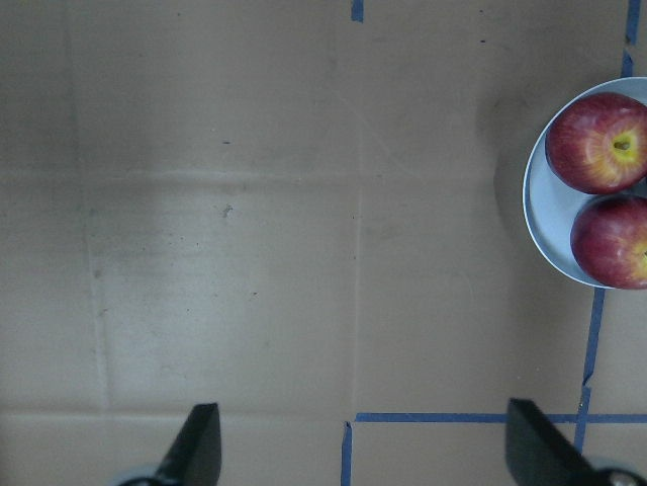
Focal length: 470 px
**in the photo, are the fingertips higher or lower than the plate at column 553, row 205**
The fingertips are lower in the photo.

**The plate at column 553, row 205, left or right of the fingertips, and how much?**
I'd say 18.9 centimetres to the right.

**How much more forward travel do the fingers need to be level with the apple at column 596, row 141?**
Approx. 19.5 centimetres.

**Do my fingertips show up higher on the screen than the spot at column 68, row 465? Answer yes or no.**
Yes.

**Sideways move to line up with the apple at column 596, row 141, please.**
Something like 18.8 centimetres to the right.

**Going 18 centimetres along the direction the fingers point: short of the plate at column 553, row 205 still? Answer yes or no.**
yes

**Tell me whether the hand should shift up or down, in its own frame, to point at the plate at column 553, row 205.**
You'd move up.

